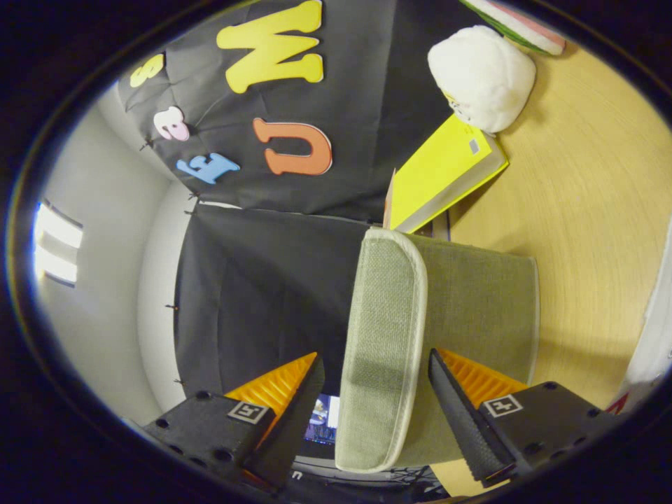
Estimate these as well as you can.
Operator: Depth-wise, the surface at column 446, row 229 or the storage box located at column 480, row 308: which comes first?
Robot: the storage box located at column 480, row 308
Operator: So how far is the surface at column 504, row 340 from the storage box located at column 480, row 308 (inches)?
Robot: 1.7 inches
Operator: From where the camera is, is the surface at column 473, row 404 the more distant one compared to the surface at column 240, row 259? Return a boolean.
Robot: false
Operator: Not the pixel distance, the real one: how far is the surface at column 240, row 259 from the surface at column 473, row 404 (inches)?
Robot: 44.4 inches
